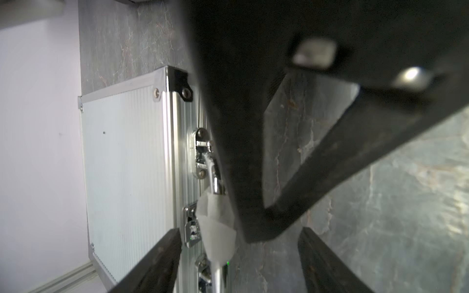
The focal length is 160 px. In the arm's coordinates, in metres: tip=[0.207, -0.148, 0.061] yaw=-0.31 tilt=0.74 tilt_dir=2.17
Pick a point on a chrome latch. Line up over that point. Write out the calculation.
Chrome latch: at (193, 236)
Going straight down, the gripper lands at: (272, 207)
Error right in the picture ≈ -0.040 m
Error up in the picture ≈ -0.014 m
Picture right, in the arm's axes = (cos(yaw), sin(yaw)) = (cos(-0.31), sin(-0.31)) = (0.952, -0.305)
Picture up, in the arm's axes = (-sin(yaw), cos(yaw)) = (0.305, 0.952)
Move = error right · picture right + error up · picture up = -0.040 · (0.952, -0.305) + (-0.014) · (0.305, 0.952) = (-0.042, -0.001) m
New position = tip + move = (0.207, -0.148) + (-0.042, -0.001) = (0.165, -0.149) m
Distance to move = √((-0.042)² + (-0.001)²) = 0.042 m
Lined up to begin with (within 0.02 m)? 0.042 ≥ 0.02, so no
